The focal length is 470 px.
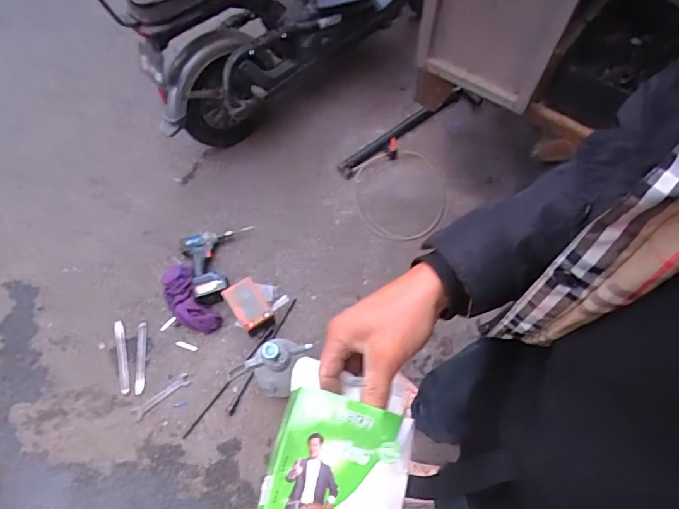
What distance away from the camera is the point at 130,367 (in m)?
1.40

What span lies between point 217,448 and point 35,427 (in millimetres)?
532

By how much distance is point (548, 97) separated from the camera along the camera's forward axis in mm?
1196

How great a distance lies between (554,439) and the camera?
0.33 metres

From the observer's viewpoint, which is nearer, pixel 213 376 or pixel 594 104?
pixel 594 104

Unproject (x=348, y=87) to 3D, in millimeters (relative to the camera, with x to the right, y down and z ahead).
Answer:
(30, -636, 1825)

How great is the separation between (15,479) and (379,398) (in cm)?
138.9

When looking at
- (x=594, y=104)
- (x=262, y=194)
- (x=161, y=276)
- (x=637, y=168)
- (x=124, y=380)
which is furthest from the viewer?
(x=262, y=194)

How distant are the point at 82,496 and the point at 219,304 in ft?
2.15

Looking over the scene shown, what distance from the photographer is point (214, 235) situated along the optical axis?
157.9 centimetres

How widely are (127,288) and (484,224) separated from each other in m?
1.39

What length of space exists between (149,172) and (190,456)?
990mm

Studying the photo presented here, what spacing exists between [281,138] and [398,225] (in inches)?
21.35

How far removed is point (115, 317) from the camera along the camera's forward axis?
148.3 cm

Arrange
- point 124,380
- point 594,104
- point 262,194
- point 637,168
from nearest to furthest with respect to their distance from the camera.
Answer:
point 637,168
point 594,104
point 124,380
point 262,194

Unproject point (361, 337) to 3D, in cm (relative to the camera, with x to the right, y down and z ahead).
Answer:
(1.9, 7.1, 39.4)

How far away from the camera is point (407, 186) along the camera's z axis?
1.77m

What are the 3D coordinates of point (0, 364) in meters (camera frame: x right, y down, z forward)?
(-1.029, 0.335, 1.360)

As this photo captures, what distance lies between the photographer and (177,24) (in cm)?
132.7

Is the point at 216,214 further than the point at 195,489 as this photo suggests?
Yes

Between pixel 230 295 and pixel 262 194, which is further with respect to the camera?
pixel 262 194

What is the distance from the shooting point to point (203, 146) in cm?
172.1

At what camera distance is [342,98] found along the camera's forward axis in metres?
1.81
